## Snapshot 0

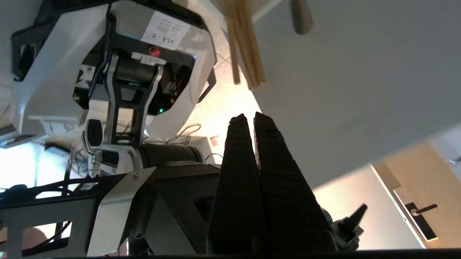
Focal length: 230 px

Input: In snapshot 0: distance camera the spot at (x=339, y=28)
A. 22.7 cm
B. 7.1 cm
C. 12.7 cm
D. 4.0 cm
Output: A
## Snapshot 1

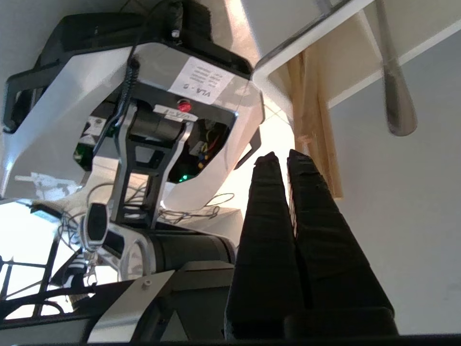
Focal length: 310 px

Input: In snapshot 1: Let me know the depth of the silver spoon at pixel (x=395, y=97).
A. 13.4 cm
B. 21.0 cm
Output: B
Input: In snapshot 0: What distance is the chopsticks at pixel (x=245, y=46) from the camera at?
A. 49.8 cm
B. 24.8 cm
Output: B
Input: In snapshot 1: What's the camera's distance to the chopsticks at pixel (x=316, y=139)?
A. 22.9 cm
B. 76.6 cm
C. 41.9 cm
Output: A
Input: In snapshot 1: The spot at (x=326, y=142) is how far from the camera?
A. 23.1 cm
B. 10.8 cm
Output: A
